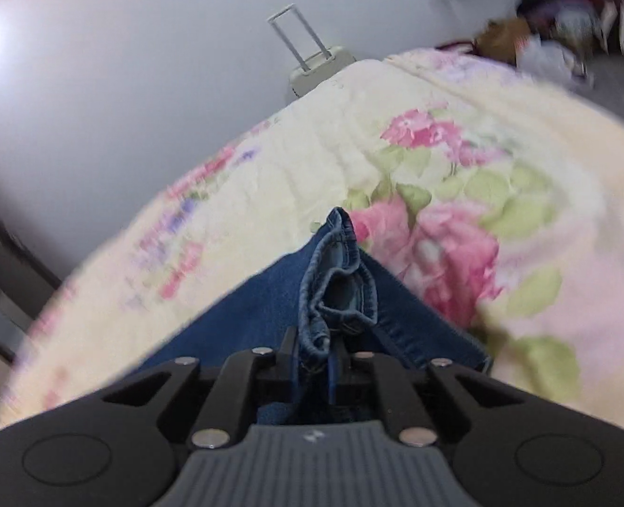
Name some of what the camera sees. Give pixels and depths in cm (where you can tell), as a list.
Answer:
- bedspread (320, 148): 54.1 cm
- pants (263, 313)
- suitcase (320, 65): 162.5 cm

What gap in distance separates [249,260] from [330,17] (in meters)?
1.772

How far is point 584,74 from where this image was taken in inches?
45.00

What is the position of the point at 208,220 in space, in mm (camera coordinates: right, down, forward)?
(-185, -58, 613)

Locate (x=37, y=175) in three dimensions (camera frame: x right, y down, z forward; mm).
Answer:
(-1920, -546, 1879)

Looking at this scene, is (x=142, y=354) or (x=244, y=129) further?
(x=244, y=129)

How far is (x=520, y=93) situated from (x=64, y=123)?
2379mm

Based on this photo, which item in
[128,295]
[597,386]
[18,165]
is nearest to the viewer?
[597,386]

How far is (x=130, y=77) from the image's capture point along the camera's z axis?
65.65 inches

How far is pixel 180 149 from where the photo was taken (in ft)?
6.417

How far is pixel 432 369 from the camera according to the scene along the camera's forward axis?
8.5cm

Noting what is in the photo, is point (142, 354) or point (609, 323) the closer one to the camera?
point (609, 323)

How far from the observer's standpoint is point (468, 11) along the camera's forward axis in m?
1.634

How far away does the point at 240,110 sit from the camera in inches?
73.82

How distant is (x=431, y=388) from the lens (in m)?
0.082

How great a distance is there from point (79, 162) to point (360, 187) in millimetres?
2239

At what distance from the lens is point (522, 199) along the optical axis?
228 mm

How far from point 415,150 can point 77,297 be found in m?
1.039
